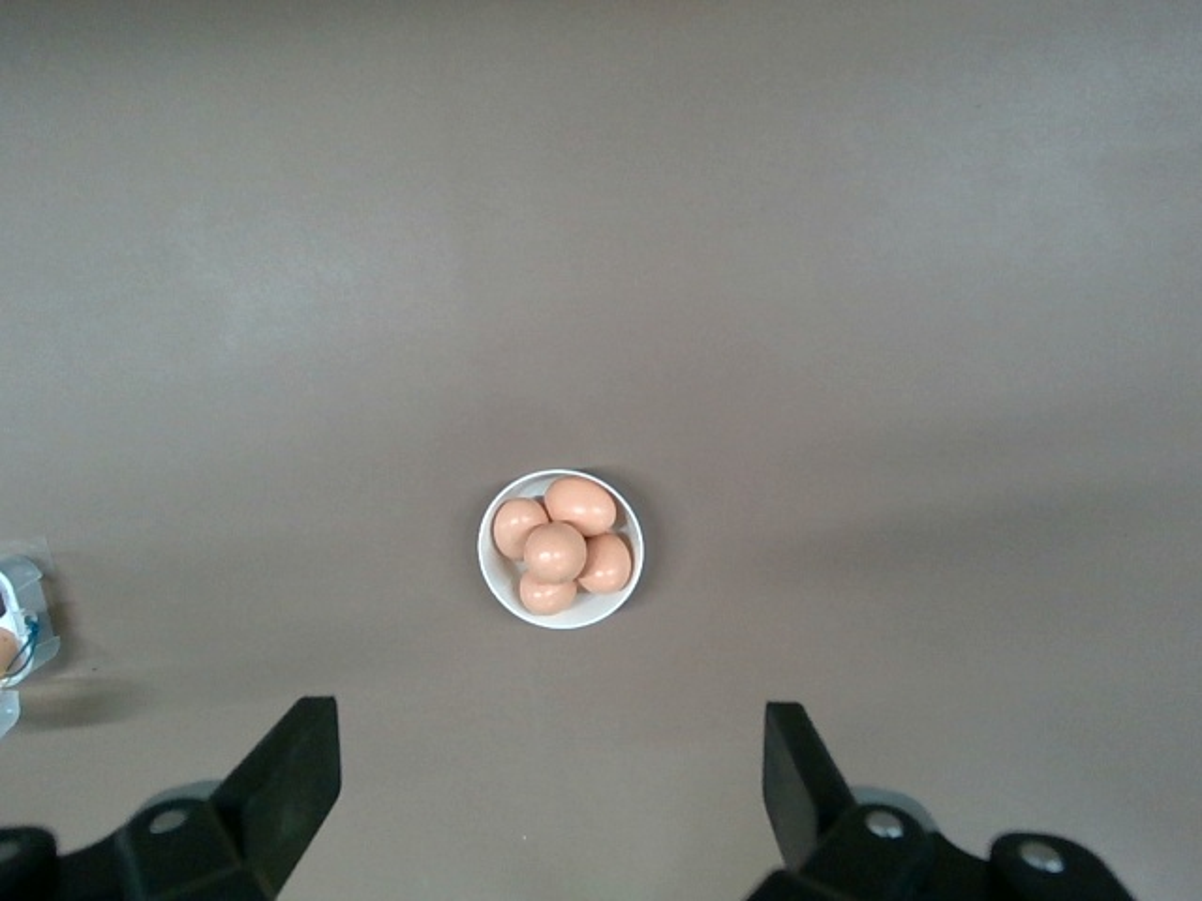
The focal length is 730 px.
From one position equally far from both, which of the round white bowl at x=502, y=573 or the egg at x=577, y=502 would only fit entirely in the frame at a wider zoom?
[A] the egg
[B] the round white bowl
B
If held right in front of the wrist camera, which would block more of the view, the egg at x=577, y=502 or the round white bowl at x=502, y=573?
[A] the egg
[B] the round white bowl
B
